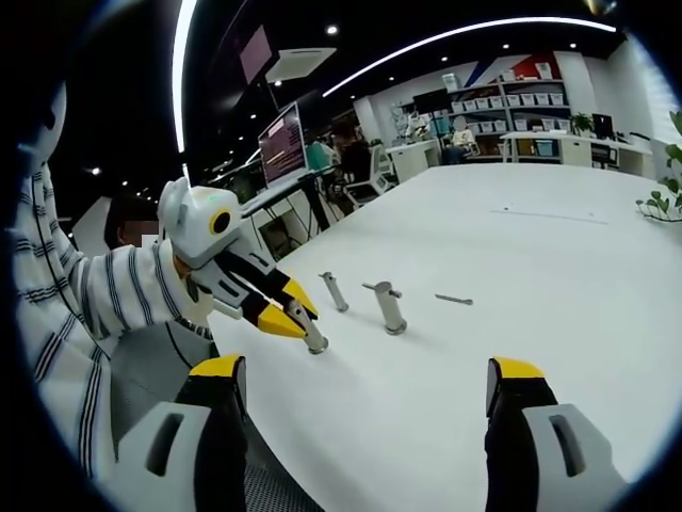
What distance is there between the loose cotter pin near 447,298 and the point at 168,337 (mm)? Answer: Around 434 millimetres
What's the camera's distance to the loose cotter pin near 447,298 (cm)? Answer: Around 27.4 centimetres
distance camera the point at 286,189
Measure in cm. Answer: Around 59.6 centimetres
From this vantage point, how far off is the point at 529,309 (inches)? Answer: Around 7.9 inches
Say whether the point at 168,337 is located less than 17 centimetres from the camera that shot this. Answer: No
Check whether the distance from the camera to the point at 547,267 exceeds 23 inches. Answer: No
